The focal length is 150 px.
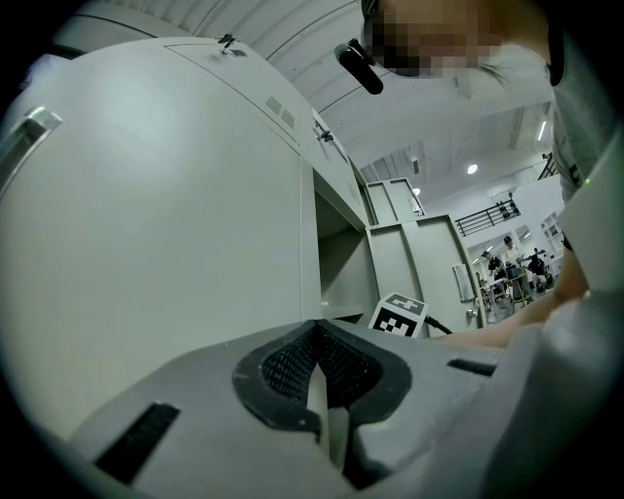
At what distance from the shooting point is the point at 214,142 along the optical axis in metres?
0.090

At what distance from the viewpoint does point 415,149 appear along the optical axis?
10.594 ft

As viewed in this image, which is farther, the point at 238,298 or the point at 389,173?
the point at 389,173

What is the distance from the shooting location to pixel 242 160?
0.111 meters

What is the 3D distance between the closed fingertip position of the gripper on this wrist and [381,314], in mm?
117

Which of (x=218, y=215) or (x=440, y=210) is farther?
(x=440, y=210)

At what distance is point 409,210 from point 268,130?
76.7 centimetres

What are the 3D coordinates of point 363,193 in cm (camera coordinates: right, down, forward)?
(30.4, -33.0, 83.0)

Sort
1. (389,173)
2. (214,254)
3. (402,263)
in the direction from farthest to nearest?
(389,173), (402,263), (214,254)

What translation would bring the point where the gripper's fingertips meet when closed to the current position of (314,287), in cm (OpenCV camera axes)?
(-0.6, -1.6, 2.6)

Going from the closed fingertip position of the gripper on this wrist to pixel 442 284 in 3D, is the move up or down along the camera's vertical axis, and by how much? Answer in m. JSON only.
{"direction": "down", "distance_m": 0.035}

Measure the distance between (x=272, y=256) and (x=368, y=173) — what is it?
4.949 meters

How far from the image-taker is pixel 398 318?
0.541ft

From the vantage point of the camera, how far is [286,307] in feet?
0.338

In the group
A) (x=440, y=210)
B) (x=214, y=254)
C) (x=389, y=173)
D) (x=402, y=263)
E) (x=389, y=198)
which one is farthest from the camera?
(x=440, y=210)

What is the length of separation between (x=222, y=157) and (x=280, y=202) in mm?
63

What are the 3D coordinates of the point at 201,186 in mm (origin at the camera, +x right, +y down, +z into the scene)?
(-71, -40, 77)

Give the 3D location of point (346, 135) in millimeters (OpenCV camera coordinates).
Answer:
(387, -1285, 1421)

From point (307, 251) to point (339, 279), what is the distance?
0.308m

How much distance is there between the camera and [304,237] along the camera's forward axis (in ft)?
0.489

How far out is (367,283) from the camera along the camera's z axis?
0.375m

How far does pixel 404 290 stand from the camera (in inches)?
12.62

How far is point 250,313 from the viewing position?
0.081 metres

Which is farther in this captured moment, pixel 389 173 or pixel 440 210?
pixel 440 210

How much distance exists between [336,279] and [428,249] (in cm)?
27.1

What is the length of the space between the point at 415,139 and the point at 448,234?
1561 mm

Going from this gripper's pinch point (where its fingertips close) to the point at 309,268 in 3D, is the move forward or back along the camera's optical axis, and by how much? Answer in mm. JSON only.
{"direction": "forward", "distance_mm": 30}
